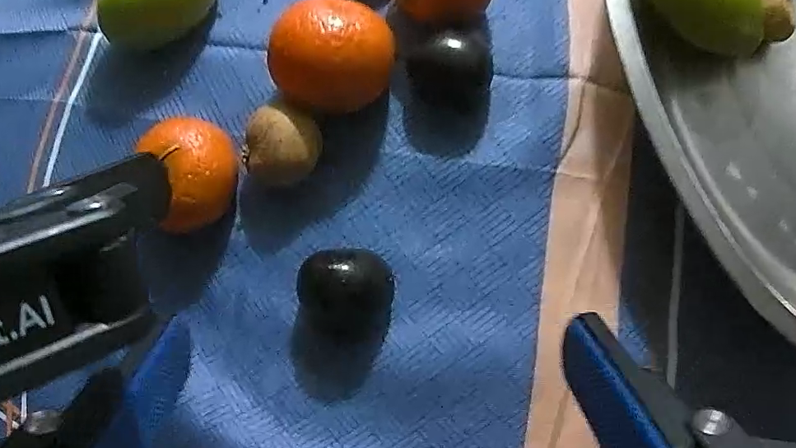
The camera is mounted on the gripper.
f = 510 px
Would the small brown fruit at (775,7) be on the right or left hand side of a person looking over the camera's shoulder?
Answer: Right.
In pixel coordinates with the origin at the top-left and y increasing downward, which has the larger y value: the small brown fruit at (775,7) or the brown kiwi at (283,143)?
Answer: The brown kiwi.
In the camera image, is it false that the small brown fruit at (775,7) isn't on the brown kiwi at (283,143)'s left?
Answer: No.
